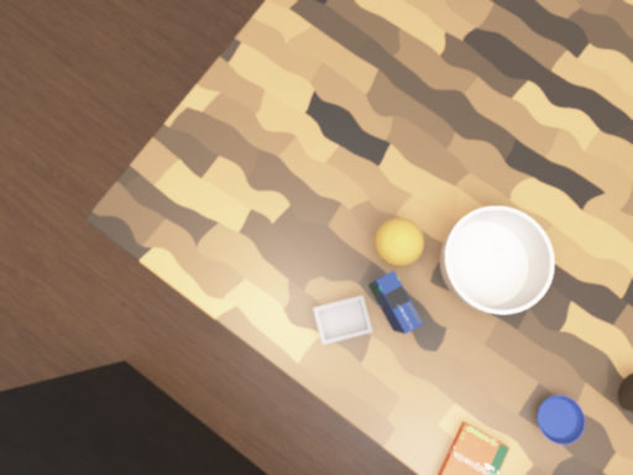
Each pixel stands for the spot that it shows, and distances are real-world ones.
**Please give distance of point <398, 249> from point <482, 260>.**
0.143 metres

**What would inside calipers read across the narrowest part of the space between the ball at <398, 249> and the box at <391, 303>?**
0.015 metres

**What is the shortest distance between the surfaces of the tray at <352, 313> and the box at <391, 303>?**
0.015 metres

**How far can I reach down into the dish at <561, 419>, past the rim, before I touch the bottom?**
0.010 metres

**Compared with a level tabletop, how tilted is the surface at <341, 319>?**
0 degrees

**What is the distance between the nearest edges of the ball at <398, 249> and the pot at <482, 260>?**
0.026 metres

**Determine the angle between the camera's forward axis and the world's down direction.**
9 degrees

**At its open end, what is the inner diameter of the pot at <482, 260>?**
0.134 metres

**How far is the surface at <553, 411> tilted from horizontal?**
0 degrees

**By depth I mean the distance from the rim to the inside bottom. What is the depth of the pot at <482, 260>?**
0.053 metres

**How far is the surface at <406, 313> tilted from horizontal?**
0 degrees

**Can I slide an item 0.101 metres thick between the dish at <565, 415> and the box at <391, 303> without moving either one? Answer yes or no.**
yes

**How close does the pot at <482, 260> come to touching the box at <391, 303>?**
0.066 metres

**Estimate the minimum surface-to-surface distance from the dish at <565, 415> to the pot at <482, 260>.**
0.129 metres

